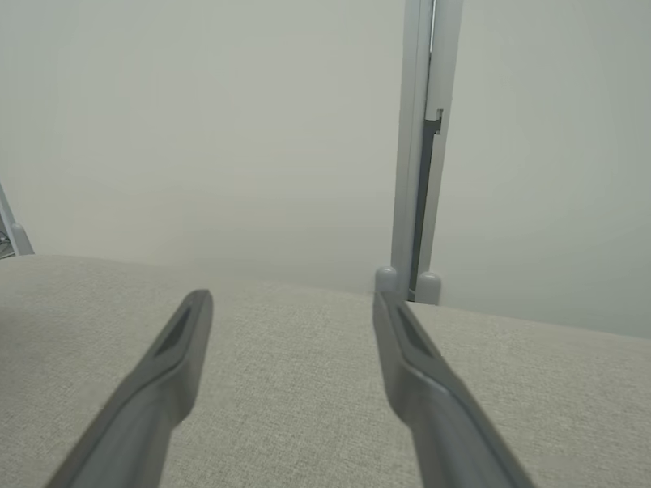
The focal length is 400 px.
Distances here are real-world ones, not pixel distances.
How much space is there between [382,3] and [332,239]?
0.367 m

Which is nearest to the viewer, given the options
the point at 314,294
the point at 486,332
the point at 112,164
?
the point at 486,332

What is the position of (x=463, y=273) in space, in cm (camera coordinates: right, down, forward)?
(22.7, 5.1, 68.8)

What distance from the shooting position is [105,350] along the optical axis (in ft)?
1.023

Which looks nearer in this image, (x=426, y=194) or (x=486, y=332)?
(x=486, y=332)

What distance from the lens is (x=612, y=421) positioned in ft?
0.843

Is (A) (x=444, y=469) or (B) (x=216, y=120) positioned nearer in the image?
(A) (x=444, y=469)

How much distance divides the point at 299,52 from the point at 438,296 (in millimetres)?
456

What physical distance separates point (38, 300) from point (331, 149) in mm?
467

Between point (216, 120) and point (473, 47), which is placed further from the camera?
point (216, 120)

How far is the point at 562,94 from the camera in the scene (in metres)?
0.546

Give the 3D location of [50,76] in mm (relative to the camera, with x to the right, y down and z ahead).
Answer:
(-549, -337, 759)

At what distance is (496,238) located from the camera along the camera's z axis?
647 millimetres

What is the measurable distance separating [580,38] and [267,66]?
0.419 meters

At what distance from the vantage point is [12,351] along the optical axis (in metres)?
0.311

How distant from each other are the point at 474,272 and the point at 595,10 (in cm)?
37.4

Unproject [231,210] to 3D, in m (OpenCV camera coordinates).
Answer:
(-0.183, -0.066, 0.770)

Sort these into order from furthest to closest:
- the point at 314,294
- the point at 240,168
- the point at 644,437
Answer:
the point at 240,168 → the point at 314,294 → the point at 644,437

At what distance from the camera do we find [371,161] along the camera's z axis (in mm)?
657

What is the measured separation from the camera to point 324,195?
27.71 inches

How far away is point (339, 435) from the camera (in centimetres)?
23.8

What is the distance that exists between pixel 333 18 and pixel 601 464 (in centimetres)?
58.8

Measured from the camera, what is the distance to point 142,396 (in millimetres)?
68
